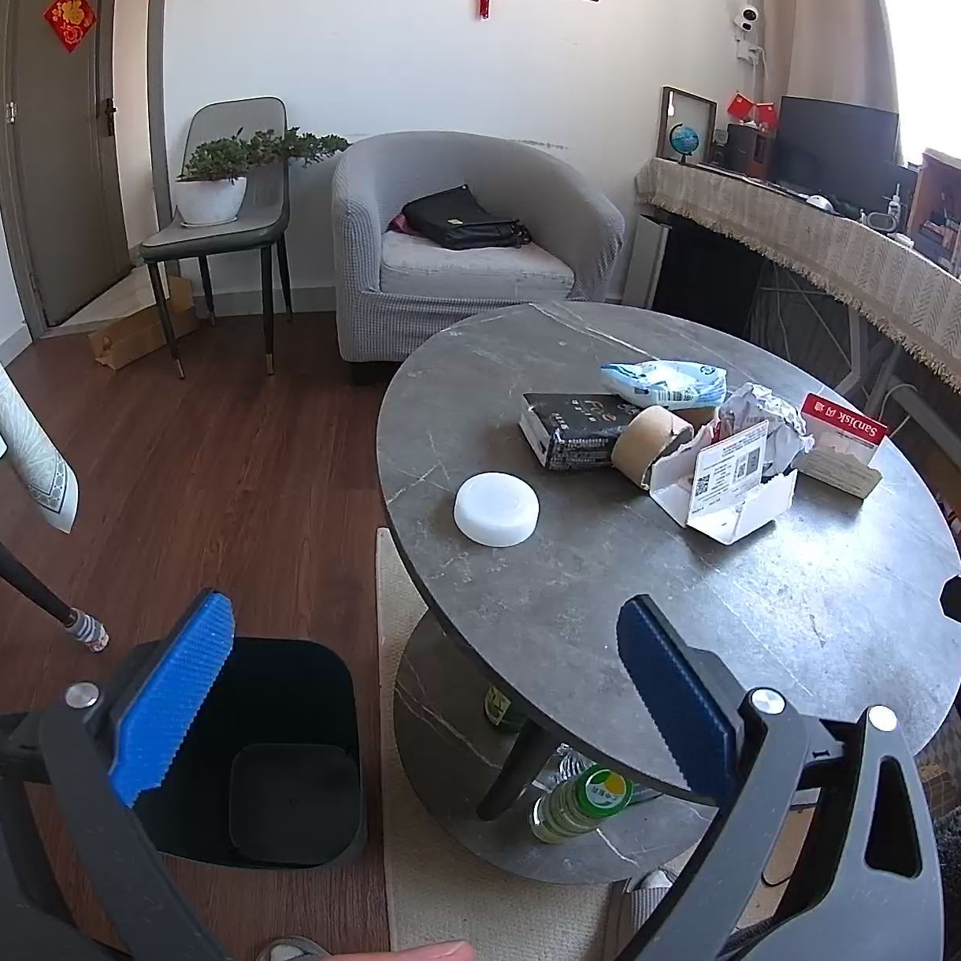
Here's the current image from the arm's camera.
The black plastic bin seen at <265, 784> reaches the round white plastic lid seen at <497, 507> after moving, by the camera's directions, 9.7 inches right, 16.5 inches up and 11.9 inches back.
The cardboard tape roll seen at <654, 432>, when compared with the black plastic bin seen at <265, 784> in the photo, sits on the right.
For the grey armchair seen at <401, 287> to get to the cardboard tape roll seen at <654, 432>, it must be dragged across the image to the right.
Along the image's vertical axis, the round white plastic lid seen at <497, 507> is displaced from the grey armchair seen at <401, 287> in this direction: down.
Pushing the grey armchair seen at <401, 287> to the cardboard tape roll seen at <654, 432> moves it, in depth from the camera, closer
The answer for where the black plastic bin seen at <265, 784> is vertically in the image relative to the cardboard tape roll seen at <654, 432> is down.
